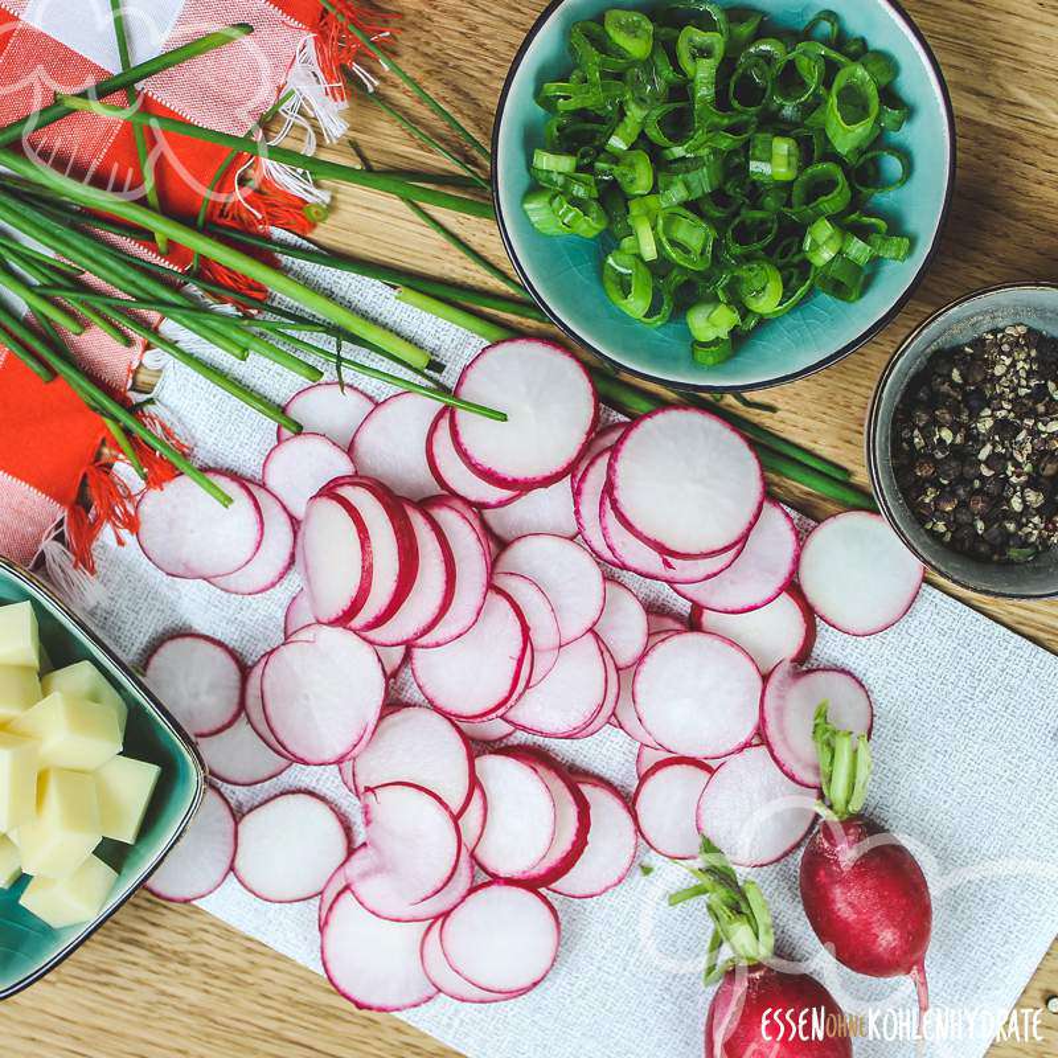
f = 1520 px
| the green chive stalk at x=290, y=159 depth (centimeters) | 33.6 |
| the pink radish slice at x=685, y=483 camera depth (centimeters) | 33.9 |
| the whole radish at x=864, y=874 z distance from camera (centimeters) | 33.4 |
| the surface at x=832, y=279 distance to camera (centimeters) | 31.6 |
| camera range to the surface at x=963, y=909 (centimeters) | 34.8 |
